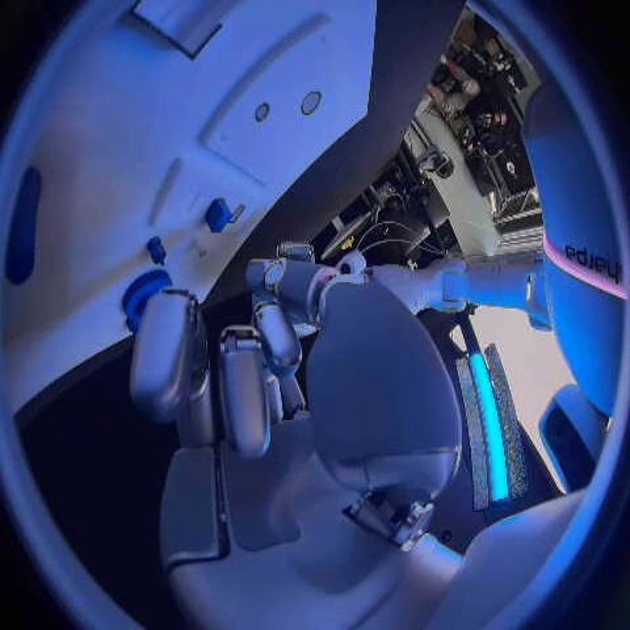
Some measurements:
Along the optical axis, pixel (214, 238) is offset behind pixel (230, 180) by 6.0 centimeters.
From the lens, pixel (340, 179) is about 33.1 centimeters away.
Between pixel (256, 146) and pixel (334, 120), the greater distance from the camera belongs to pixel (334, 120).
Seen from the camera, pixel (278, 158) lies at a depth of 15.8 centimeters.
